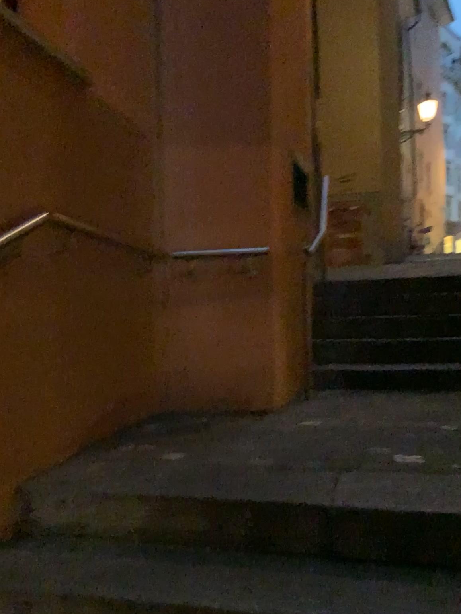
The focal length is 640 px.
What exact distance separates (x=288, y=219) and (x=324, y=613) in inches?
86.6

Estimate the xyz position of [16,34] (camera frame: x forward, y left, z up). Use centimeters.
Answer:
(212, 71, 90)

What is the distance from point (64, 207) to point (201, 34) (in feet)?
4.87

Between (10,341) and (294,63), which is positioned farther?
(294,63)

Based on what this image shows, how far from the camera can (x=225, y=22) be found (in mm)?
3332

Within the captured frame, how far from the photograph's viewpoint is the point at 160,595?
1.59 meters

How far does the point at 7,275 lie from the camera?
2.02m

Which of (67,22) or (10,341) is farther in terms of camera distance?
(67,22)

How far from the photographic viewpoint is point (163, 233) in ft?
10.9

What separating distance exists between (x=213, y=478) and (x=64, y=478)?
0.49 m

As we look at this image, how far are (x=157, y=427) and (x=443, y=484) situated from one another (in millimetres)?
1328

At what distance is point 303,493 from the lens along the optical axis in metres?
1.89

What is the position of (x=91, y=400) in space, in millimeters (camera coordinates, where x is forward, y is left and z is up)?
(2550, 562, -381)

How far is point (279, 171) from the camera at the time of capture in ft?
10.8

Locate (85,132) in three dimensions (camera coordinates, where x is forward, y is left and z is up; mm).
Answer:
(2577, 586, 705)

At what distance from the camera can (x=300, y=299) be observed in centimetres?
348

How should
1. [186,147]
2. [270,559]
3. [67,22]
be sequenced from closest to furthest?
[270,559] < [67,22] < [186,147]

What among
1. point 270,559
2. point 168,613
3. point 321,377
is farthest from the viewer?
point 321,377

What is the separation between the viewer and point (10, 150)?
6.82 ft

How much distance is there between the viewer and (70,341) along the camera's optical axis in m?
2.40

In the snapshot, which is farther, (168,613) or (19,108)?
(19,108)

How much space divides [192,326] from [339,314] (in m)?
1.74

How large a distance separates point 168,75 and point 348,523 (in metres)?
2.49
